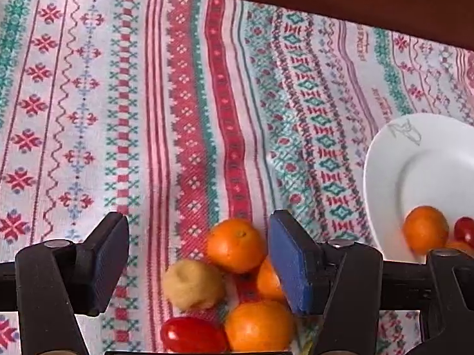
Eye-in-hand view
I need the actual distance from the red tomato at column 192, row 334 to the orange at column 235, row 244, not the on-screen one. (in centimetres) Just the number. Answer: 5.1
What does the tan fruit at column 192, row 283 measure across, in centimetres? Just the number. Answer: 2.9
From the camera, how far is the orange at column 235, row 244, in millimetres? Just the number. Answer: 231
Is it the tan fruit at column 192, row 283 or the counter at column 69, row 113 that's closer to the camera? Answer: tan fruit
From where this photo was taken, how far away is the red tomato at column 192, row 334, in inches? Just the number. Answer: 7.9
